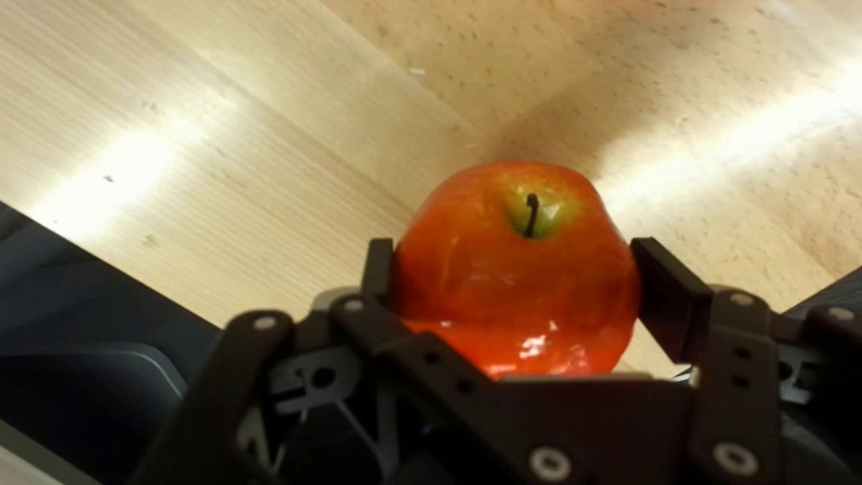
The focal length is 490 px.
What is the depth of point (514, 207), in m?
0.148
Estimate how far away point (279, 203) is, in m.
0.210
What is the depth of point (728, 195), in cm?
18.4
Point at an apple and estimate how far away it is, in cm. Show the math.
Position in the image: (531, 302)
Edges: (394, 269), (636, 269)
Size in the image = 636 - 394 = 242 px
True size: about 6.9 cm
Depth = focal length * true size / size in the image = 490 * 6.9 / 242 = 14.0 cm
